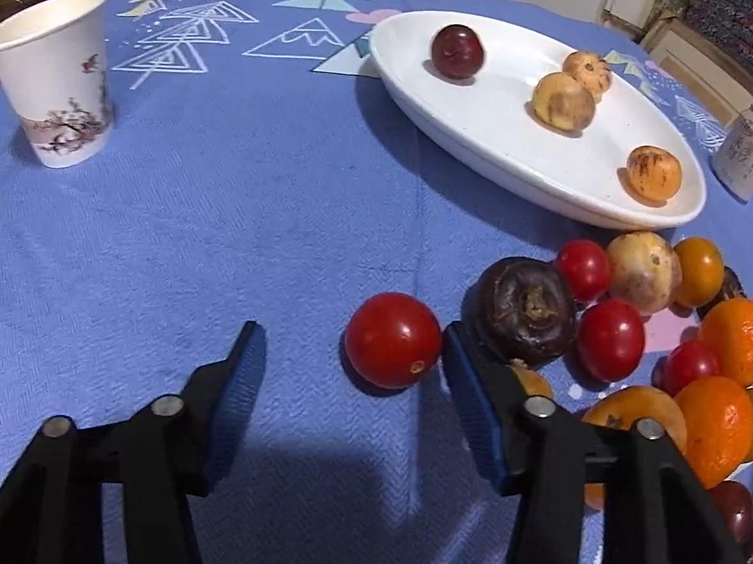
If the paper cup near x=47, y=52 slid steadily rightward across the picture while the round glossy red tomato near x=391, y=338 stayed put, would their side-to-side gap shrink at first?
yes
If this photo were flipped vertically, which side of the round glossy red tomato near x=391, y=338 would the paper cup near x=47, y=52 appear on, right or left?
left
